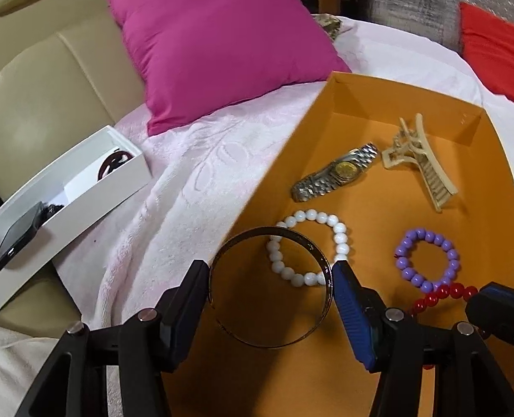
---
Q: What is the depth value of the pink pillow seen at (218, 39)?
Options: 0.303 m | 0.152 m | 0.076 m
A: 0.303 m
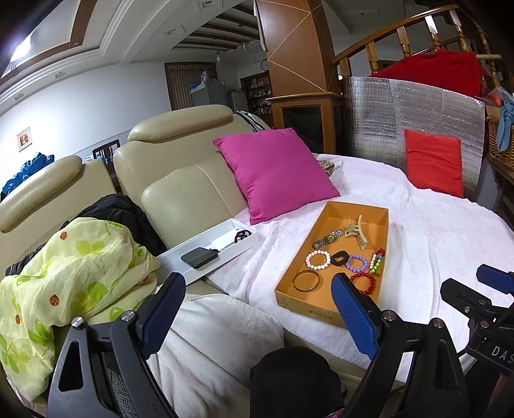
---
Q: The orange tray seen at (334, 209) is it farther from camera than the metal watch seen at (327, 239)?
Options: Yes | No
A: Yes
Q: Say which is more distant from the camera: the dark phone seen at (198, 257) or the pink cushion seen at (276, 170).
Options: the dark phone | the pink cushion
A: the pink cushion
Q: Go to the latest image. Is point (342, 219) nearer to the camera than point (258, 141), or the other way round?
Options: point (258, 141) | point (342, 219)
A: point (342, 219)
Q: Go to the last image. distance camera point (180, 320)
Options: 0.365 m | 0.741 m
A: 0.365 m
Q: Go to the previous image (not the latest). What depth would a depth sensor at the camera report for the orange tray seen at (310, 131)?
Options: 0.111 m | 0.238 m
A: 0.238 m
